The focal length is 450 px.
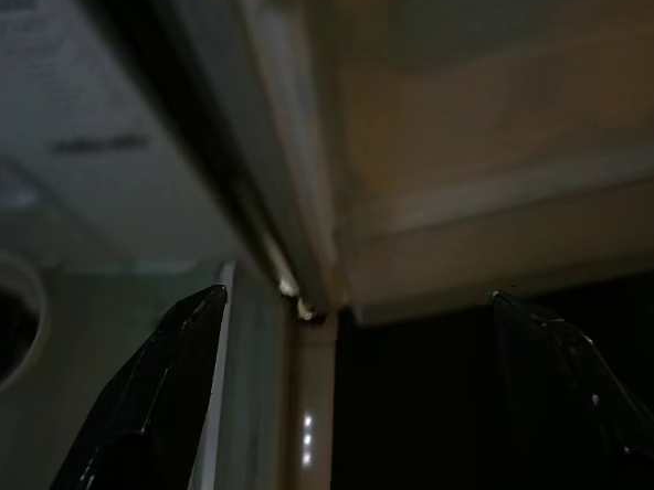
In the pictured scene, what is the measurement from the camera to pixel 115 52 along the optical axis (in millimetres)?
192

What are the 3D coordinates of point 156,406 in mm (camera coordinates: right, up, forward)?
(-26, -25, 69)

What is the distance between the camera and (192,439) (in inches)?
3.37

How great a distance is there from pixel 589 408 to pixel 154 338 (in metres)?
0.076

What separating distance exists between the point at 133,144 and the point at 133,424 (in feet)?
0.693

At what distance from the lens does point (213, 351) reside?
99 mm

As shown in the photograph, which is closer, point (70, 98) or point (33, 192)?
point (70, 98)

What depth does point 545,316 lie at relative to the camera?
0.087 m

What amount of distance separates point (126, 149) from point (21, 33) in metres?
0.078

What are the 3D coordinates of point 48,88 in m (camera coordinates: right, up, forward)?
(-0.129, 0.072, 0.205)

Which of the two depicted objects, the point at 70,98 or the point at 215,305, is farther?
the point at 70,98

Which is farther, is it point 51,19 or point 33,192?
point 33,192

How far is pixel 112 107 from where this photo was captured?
219 millimetres

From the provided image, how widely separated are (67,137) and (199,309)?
19.7 cm

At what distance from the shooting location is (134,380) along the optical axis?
0.237ft

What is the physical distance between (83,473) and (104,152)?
226mm

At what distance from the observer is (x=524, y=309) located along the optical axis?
0.305 ft

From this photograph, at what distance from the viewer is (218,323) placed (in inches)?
4.02

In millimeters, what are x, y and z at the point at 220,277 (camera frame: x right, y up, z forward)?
(-101, -31, 424)

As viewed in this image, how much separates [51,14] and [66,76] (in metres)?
0.033

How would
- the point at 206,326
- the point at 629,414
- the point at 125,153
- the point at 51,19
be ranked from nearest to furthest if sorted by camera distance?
the point at 629,414 < the point at 206,326 < the point at 51,19 < the point at 125,153

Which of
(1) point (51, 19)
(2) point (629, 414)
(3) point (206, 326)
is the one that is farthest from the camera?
(1) point (51, 19)

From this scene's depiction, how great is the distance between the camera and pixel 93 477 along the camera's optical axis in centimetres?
6.0
